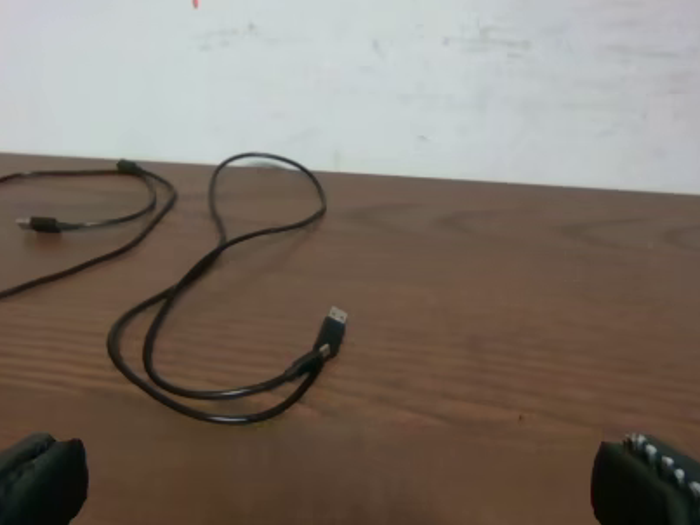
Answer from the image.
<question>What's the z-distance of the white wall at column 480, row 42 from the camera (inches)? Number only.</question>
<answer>21.2</answer>
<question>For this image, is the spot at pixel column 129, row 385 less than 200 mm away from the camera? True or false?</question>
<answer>False.</answer>
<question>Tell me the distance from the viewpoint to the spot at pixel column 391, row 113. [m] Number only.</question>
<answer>0.581</answer>
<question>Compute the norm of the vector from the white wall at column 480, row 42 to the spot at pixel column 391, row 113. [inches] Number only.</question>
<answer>4.2</answer>
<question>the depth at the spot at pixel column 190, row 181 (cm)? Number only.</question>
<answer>58.5</answer>
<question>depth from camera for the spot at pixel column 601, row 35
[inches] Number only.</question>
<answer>20.8</answer>
